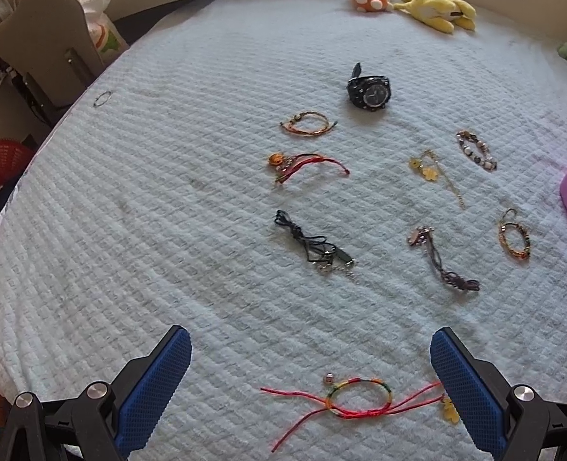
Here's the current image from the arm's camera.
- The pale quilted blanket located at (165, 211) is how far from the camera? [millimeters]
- Maybe 342 mm.
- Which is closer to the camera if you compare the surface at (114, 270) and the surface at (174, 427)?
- The nearer one is the surface at (174, 427).
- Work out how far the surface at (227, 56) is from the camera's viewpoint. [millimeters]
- Estimated at 550 mm.
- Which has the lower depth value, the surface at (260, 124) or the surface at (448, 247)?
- The surface at (448, 247) is the nearer one.
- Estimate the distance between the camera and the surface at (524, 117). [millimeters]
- Roughly 403 mm from the viewpoint.
